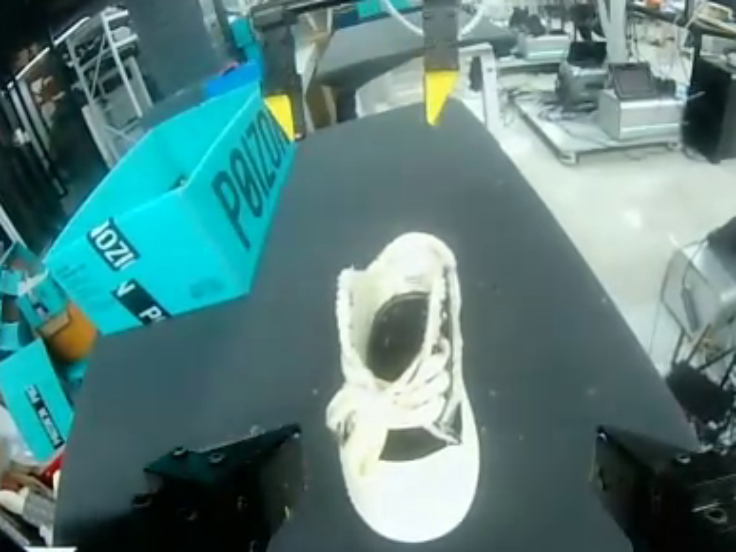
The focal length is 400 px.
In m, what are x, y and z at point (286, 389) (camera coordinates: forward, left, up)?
(0.356, 0.078, -0.102)

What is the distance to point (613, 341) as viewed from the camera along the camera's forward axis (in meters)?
0.295

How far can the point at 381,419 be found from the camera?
23.2 centimetres

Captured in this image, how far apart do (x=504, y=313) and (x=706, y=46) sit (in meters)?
2.340

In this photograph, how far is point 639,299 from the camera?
1088 mm

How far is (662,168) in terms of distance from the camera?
154.9cm

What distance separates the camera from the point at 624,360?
0.279 m

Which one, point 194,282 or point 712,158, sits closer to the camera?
point 194,282

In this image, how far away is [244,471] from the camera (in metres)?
0.075

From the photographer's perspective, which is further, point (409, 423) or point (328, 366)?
point (328, 366)

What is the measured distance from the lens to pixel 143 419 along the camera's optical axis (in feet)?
1.227

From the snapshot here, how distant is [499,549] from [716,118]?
88.53 inches

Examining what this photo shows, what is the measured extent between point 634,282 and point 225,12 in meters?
2.104

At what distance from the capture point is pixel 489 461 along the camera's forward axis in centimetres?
25.9

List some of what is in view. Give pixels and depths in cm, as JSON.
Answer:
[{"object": "shoe", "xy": [404, 374], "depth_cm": 24.6}]

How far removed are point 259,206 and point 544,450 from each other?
464 mm

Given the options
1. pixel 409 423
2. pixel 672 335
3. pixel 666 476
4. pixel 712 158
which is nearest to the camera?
pixel 666 476

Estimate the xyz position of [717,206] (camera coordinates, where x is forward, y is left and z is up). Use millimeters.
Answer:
(1282, -1546, 343)
